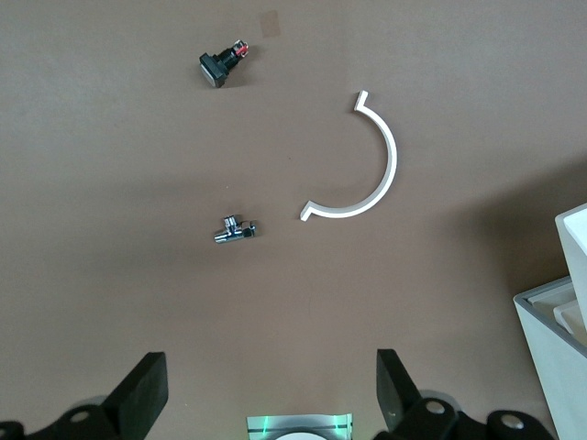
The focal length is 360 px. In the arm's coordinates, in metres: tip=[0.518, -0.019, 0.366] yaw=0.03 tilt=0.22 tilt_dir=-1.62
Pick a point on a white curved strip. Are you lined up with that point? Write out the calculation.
White curved strip: pixel (313, 208)
Going straight down, the gripper lands at: (293, 188)
Gap right in the image ≈ 0.027 m
Gap up in the image ≈ -0.026 m
Image right, in the arm's axes = (cos(yaw), sin(yaw)) = (cos(0.03), sin(0.03)) = (1.000, 0.030)
Image up, in the arm's axes = (-sin(yaw), cos(yaw)) = (-0.030, 1.000)
Move = gap right · image right + gap up · image up = 0.027 · (1.000, 0.030) + (-0.026) · (-0.030, 1.000) = (0.028, -0.025) m
Target = tip + move = (0.518, -0.019) + (0.028, -0.025) = (0.546, -0.044) m
Distance to move = √(0.028² + (-0.025)²) = 0.038 m
Lined up (within 0.02 m)? 0.038 ≥ 0.02, so no
